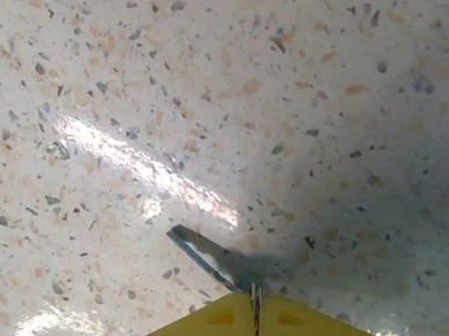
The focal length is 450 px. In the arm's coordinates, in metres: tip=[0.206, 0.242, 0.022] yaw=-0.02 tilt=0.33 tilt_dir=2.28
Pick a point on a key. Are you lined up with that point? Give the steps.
Key: at (201, 259)
Going straight down, the gripper lands at: (270, 287)
Gap right in the picture ≈ -0.017 m
Gap up in the picture ≈ 0.006 m
Picture right, in the arm's axes = (cos(yaw), sin(yaw)) = (cos(-0.02), sin(-0.02)) = (1.000, -0.020)
Picture up, in the arm's axes = (-sin(yaw), cos(yaw)) = (0.020, 1.000)
Move = gap right · picture right + gap up · picture up = -0.017 · (1.000, -0.020) + 0.006 · (0.020, 1.000) = (-0.017, 0.006) m
Target = tip + move = (0.206, 0.242) + (-0.017, 0.006) = (0.189, 0.248) m
Length of the move = √((-0.017)² + 0.006²) = 0.018 m
Lined up (within 0.02 m)? 0.018 < 0.02, so yes
